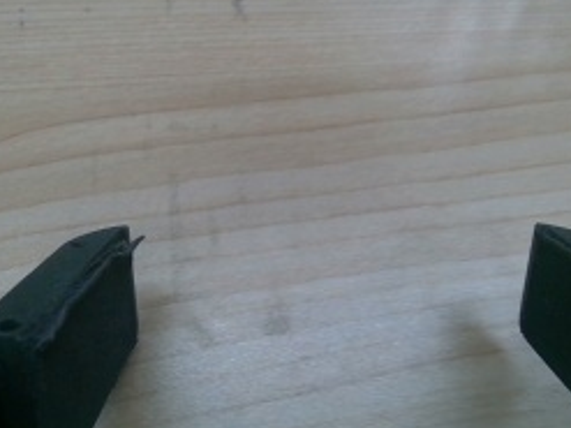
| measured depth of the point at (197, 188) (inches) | 5.0 |
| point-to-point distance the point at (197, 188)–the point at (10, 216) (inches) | 1.8 |
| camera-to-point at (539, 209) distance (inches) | 5.1 |
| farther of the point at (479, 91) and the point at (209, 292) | point at (479, 91) |
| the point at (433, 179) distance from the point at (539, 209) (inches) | 1.1 |
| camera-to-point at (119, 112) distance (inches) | 5.3 |
